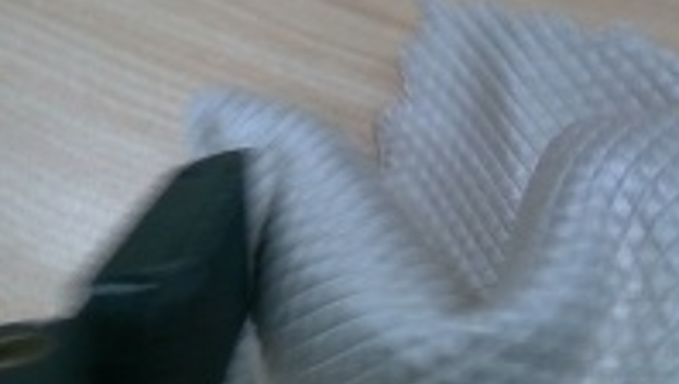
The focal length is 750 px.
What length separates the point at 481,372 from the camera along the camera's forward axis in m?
0.079

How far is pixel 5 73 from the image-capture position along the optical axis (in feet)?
0.548

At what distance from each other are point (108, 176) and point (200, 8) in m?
0.043

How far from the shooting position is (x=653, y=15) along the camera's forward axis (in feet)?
0.495

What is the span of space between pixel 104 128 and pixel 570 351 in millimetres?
111

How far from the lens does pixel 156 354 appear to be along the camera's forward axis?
0.070 metres

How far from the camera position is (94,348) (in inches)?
2.76

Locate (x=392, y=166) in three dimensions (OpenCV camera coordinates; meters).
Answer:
(0.010, -0.005, 0.132)

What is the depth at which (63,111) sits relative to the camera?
6.33 inches

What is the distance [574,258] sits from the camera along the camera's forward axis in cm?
8.6

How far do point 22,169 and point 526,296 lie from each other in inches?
4.45

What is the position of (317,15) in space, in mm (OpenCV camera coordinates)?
(-5, -39, 163)

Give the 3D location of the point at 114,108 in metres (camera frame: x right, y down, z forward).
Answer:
(-0.046, -0.018, 0.159)

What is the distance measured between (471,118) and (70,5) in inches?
3.87

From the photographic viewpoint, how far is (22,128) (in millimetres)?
160

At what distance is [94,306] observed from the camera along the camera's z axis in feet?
0.230

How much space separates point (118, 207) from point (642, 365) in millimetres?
104

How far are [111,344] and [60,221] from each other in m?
0.087
